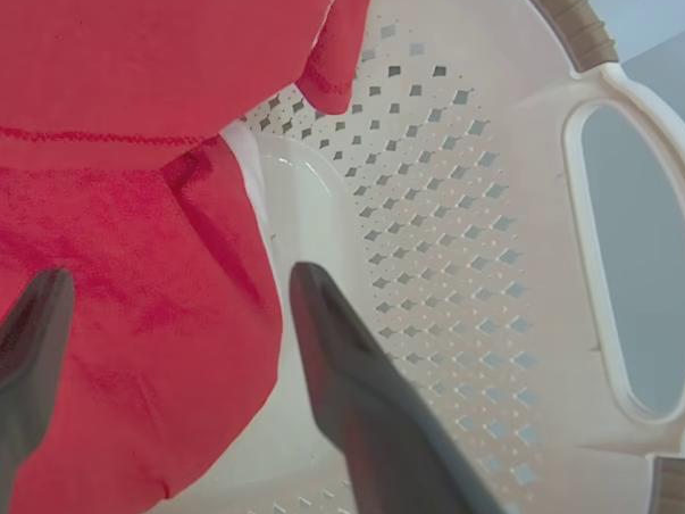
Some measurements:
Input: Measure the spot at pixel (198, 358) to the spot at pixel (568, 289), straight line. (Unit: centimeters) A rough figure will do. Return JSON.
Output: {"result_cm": 11}
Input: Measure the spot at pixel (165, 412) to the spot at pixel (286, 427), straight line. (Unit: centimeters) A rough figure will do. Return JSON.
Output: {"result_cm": 7}
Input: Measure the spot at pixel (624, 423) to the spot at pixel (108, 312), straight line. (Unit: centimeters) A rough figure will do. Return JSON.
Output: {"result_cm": 15}
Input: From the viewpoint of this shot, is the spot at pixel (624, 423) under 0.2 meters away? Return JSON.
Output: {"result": true}
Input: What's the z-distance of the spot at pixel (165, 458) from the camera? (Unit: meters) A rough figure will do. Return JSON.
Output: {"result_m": 0.18}
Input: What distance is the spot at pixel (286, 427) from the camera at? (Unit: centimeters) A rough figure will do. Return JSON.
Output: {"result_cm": 24}
